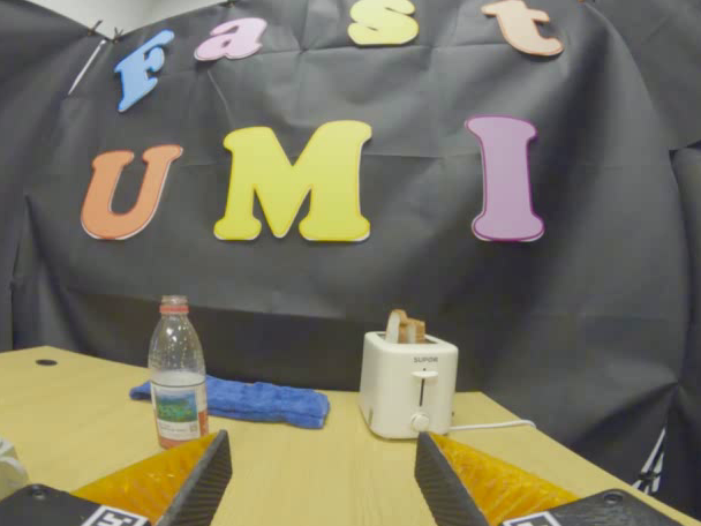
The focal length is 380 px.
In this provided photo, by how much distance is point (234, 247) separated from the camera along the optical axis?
0.80 metres

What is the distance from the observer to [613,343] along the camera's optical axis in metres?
0.63

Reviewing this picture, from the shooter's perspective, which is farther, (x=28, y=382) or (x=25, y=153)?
(x=25, y=153)

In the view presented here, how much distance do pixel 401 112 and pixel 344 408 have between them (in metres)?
0.74

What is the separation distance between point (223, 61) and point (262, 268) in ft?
2.45

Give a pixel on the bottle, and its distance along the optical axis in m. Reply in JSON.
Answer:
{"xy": [178, 376], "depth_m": 0.331}

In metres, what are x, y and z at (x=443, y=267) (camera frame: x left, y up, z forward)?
(-0.187, -0.008, 0.730)

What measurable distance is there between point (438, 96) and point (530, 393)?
78.8 centimetres

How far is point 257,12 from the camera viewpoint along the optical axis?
979mm

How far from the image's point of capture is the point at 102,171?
3.050ft

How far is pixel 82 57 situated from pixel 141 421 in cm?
175.8

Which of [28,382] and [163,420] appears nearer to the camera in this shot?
[163,420]

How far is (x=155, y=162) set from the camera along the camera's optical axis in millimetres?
893

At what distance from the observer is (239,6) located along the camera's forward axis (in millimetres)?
1008

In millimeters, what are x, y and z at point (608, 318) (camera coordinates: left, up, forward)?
(-551, -128, 643)

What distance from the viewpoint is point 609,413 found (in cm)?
60.5

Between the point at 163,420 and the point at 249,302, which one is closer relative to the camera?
the point at 163,420

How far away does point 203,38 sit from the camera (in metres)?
0.99
